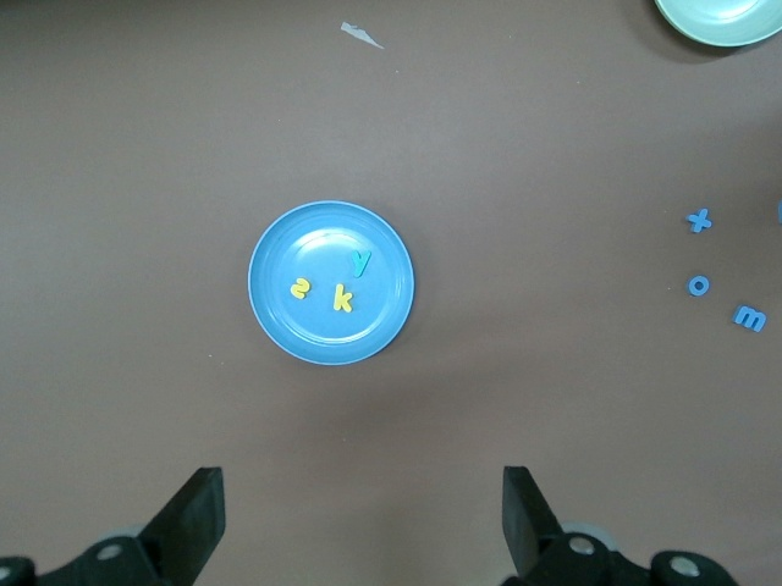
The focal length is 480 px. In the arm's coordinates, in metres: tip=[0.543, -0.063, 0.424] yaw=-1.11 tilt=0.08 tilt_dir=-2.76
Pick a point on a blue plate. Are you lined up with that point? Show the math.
Blue plate: at (293, 332)
Where the gripper would land: (388, 290)
Gap right in the image ≈ -0.119 m
Gap up in the image ≈ -0.050 m
Image right, in the arm's axes = (cos(yaw), sin(yaw)) = (cos(-1.11), sin(-1.11)) = (0.445, -0.896)
Image up, in the arm's axes = (-sin(yaw), cos(yaw)) = (0.896, 0.445)
Move = gap right × image right + gap up × image up = -0.119 × (0.445, -0.896) + (-0.050) × (0.896, 0.445) = (-0.098, 0.084) m
Target = tip + move = (0.543, -0.063) + (-0.098, 0.084) = (0.445, 0.021) m
Distance to move = √((-0.098)² + 0.084²) = 0.129 m
Lined up (within 0.02 m)? 0.129 ≥ 0.02, so no
